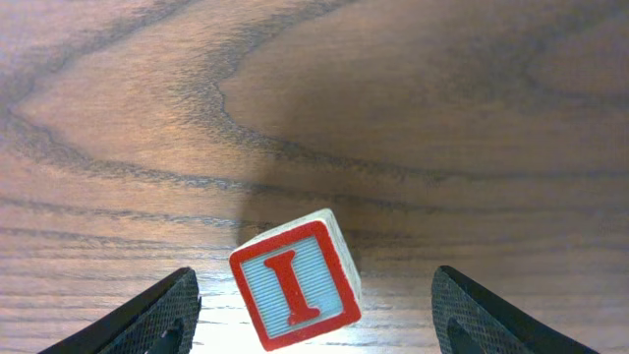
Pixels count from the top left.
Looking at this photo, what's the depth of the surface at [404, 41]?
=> 11.3cm
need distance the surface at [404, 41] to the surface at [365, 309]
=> 9.6cm
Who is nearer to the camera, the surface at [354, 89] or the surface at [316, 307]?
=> the surface at [316, 307]
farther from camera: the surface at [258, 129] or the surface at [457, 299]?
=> the surface at [258, 129]
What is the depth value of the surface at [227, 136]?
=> 12.1cm
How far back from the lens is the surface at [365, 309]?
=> 11.4cm
